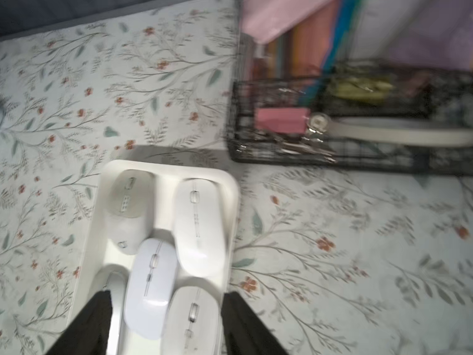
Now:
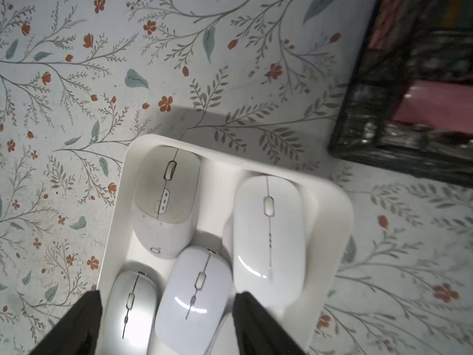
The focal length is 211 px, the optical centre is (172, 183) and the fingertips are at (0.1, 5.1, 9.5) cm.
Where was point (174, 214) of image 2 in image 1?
[133, 210]
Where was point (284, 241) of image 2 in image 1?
[206, 219]
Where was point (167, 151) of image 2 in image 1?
[130, 172]
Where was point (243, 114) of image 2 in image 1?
[178, 144]
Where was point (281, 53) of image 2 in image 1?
[196, 106]
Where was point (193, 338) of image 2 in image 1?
[152, 315]
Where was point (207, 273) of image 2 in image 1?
[159, 254]
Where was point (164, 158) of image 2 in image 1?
[127, 176]
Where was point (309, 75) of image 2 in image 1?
[214, 116]
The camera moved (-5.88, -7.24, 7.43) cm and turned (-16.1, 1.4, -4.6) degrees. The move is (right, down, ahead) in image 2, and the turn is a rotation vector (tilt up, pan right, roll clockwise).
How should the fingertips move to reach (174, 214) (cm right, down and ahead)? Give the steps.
In image 1: (133, 210)
Lens distortion: small
With the camera's turn undone = (133, 210) rotated by (16.1, -1.4, 4.6) degrees = (128, 147)
Shift in y = 147 - 214 = -67 px
Pixels from centre = 147 - 183 = -36 px
Depth = (focal length * move down - pixels from centre * move ahead) / shift = (211 * (-7.24) - (-36) * 7.43) / (-67) = (-1527.64 - (-267.48)) / (-67) = -1260.16 / (-67) = 18.8 cm
Right of the camera ~ 0.3 cm
Down from the camera ~ 2.5 cm
From the fingertips = (right, down, depth) - fingertips = (0.3, 2.5, 18.8) - (0.1, 5.1, 9.5) = (0.2, -2.6, 9.3) cm
Between the fingers? no
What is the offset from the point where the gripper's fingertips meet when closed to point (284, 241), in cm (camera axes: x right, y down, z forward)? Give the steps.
In image 1: (206, 219)
Lens distortion: small
With the camera's turn undone = (206, 219) rotated by (16.1, -1.4, 4.6) degrees = (200, 162)
Shift in x = 200 - 284 = -84 px
Pixels from centre = 200 - 172 = 28 px
Depth = (focal length * move right - pixels from centre * move ahead) / shift = (211 * (-5.88) - 28 * 7.43) / (-84) = (-1240.68 - 208.04) / (-84) = -1448.72 / (-84) = 17.2 cm
Right of the camera ~ 9.1 cm
Down from the camera ~ 4.4 cm
From the fingertips = (right, down, depth) - fingertips = (9.1, 4.4, 17.2) - (0.1, 5.1, 9.5) = (9.0, -0.7, 7.7) cm
Between the fingers? no
